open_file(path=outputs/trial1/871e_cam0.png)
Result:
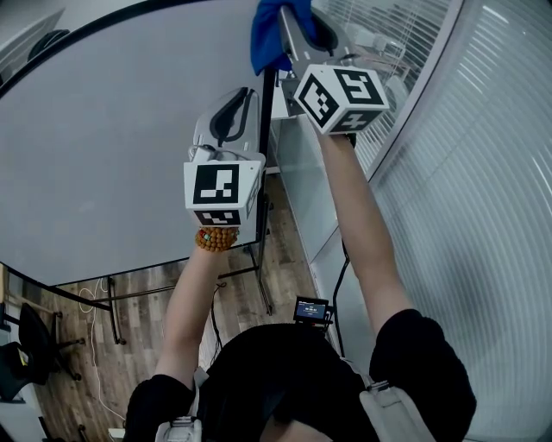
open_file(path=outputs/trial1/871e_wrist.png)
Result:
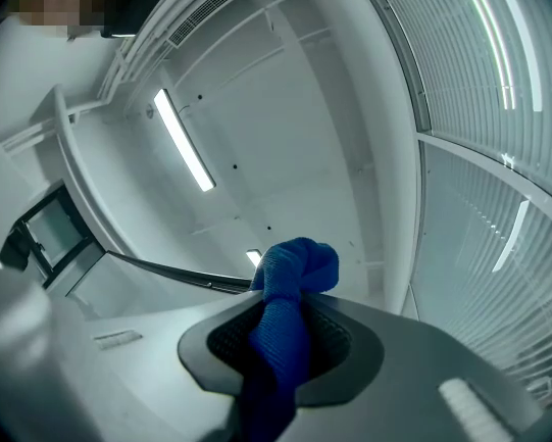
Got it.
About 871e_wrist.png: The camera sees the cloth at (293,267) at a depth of 10 centimeters.
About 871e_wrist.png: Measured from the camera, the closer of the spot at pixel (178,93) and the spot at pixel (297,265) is the spot at pixel (297,265).
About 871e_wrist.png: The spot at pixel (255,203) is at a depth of 187 centimeters.
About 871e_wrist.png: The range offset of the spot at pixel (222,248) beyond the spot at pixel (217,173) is 67 centimeters.
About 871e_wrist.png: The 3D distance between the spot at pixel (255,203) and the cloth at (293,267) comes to 181 centimeters.
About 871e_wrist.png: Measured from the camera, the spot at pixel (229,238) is 232 centimeters away.
